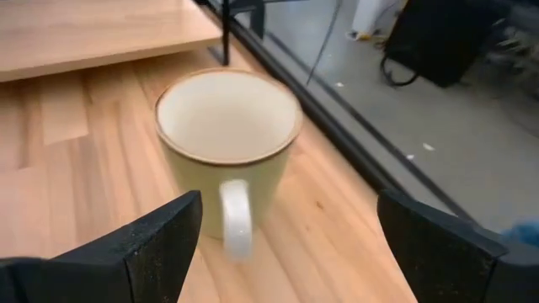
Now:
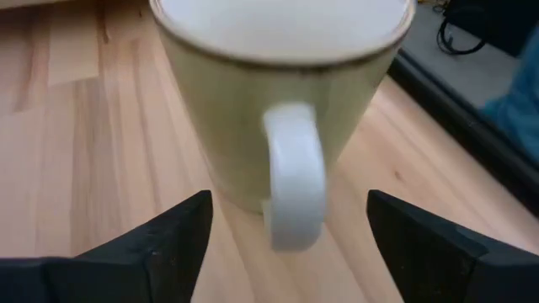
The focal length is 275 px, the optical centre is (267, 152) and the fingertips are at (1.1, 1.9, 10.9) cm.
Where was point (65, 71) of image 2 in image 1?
[58, 131]
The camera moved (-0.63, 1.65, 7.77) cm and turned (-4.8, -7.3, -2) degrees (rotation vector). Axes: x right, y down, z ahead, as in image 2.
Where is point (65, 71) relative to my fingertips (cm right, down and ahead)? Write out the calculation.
In image 1: (58, 131)
Lens distortion: small
With the camera's turn undone = (58, 131) rotated by (4.8, 7.3, 2) degrees = (108, 104)
Disparity in x = 108 - 65 = 43 px
Pixels from centre = 108 - 267 = -159 px
Depth = (focal length × move right - pixels from centre × move ahead) / disparity = (275 × (-0.63) - (-159) × 7.77) / 43 = (-173.25 - (-1235.43)) / 43 = 1062.18 / 43 = 24.7 cm
Right of the camera ≈ -18.5 cm
Down from the camera ≈ -7.3 cm
Offset = (right, down, depth) - fingertips = (-18.5, -7.3, 24.7) - (1.1, 1.9, 10.9) = (-19.6, -9.2, 13.8) cm
Would closing now pinch that exact spot? no
